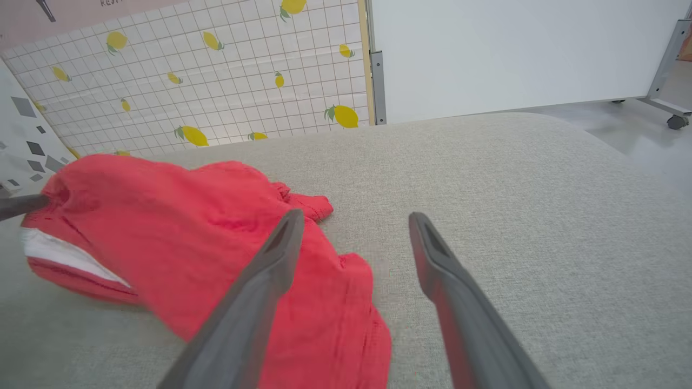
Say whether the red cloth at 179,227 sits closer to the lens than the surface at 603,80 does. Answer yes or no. yes
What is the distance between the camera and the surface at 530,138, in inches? Around 14.5 in.
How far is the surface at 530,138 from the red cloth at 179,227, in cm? About 42.7 cm.
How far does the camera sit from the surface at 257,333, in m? About 0.065 m.
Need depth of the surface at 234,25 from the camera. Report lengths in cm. It's 78.8 cm away.
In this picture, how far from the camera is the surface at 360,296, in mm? The depth is 177 mm.
